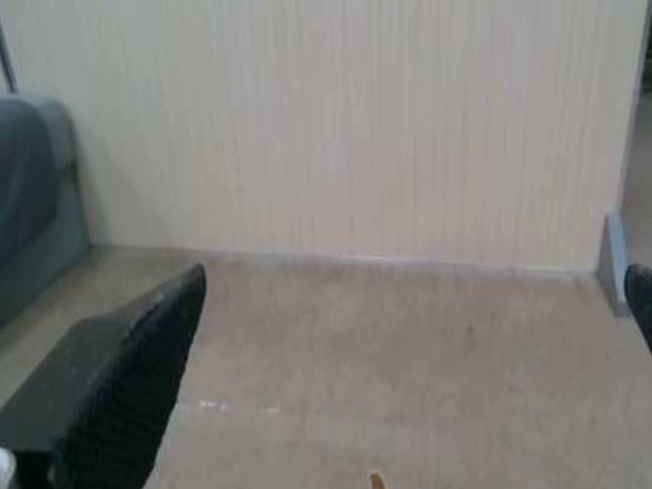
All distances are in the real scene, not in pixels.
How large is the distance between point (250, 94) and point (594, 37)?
69.2 cm

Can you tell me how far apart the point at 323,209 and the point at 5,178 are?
624 millimetres

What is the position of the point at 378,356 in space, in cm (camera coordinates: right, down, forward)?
(9.7, 15.4, 86.5)

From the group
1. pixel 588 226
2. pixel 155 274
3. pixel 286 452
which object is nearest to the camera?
pixel 286 452

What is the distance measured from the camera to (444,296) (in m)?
0.999

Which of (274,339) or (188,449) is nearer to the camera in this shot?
(188,449)

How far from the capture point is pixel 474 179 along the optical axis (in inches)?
39.68

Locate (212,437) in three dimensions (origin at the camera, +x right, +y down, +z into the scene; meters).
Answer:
(-0.173, 0.223, 0.743)

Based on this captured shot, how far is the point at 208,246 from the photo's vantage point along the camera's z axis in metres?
1.221

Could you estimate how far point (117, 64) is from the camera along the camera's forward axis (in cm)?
110.1

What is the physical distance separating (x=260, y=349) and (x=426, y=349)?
1.020ft

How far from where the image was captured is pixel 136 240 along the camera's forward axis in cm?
126.1

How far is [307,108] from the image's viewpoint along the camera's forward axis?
1.039 metres

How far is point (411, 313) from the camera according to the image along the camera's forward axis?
0.962m

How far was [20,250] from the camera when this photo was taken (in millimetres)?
1029

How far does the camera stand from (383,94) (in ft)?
3.251

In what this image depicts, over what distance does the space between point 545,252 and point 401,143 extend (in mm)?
372

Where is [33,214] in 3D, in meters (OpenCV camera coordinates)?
(-0.608, -0.046, 1.061)

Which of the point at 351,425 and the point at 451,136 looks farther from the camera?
the point at 451,136

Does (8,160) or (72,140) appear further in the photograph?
(72,140)

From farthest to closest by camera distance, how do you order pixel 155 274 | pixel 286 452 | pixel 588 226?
pixel 155 274 → pixel 588 226 → pixel 286 452

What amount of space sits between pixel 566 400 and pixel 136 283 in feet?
3.055

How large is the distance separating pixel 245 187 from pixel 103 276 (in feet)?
1.225
